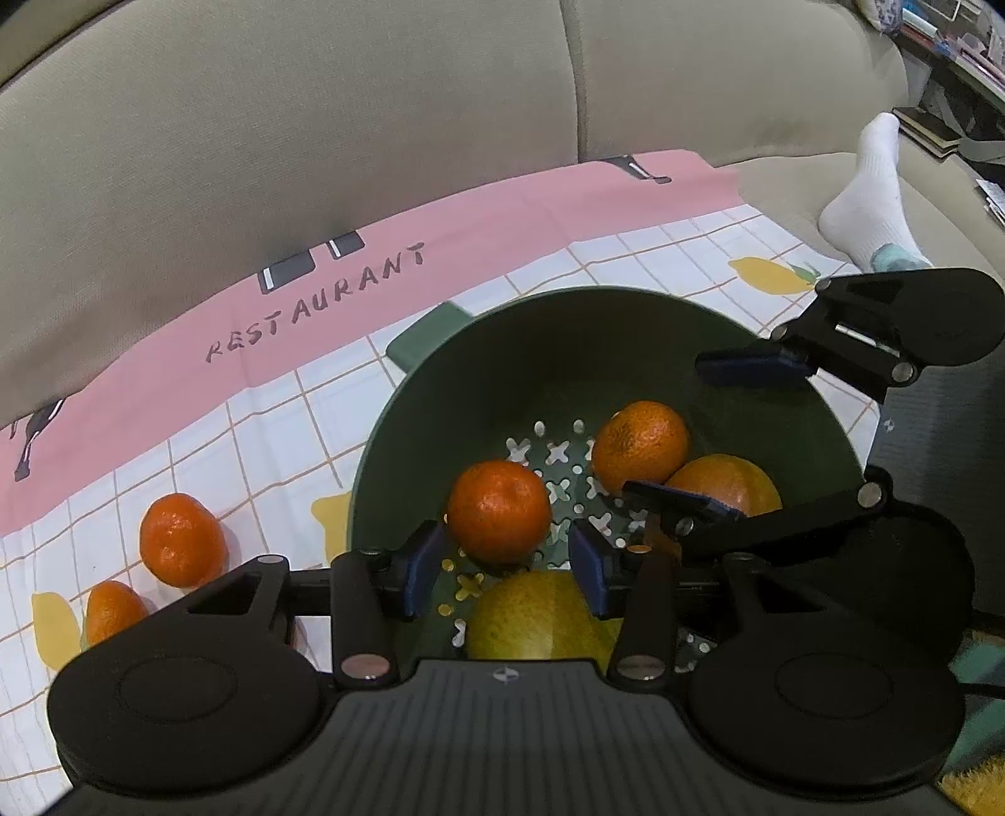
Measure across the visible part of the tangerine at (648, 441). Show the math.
Actual size ≈ 4.6 cm
Edge pixels: (591, 458), (687, 431)
Size in pixels = √((687 − 591)² + (458 − 431)²) = 100 px
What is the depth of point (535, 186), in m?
0.359
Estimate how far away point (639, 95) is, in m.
0.375
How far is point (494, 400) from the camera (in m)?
0.201
